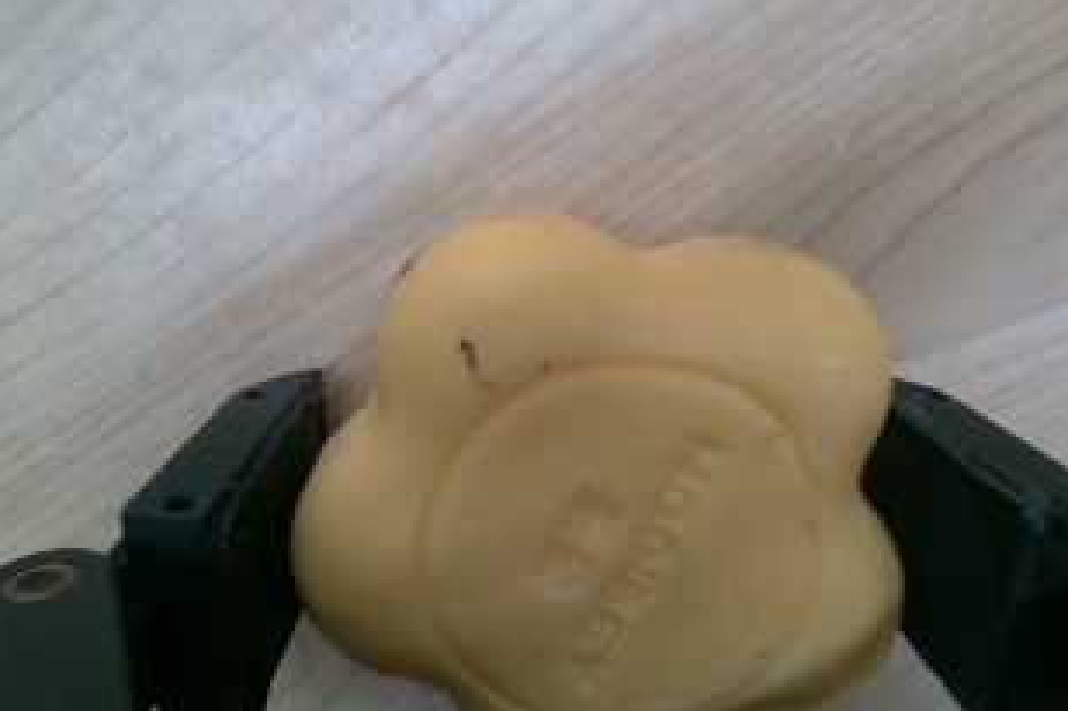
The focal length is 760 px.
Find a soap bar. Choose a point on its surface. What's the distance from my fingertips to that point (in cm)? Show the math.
Where the fingertips would meet: at (570, 423), depth ≈ 11.2 cm
Soap bar: at (591, 542), depth ≈ 6.3 cm
Forward = object depth − fingertip depth = 6.3 − 11.2 = -4.9 cm
Right of the fingertips ≈ -0.3 cm
Down from the fingertips ≈ 0.9 cm
Total distance = √(forward² + right² + down²) = √((-4.9)² + (-0.3)² + 0.9²) = 5.0 cm
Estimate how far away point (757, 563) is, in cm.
6.3
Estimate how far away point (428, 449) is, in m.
0.064
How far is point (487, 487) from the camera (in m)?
0.063
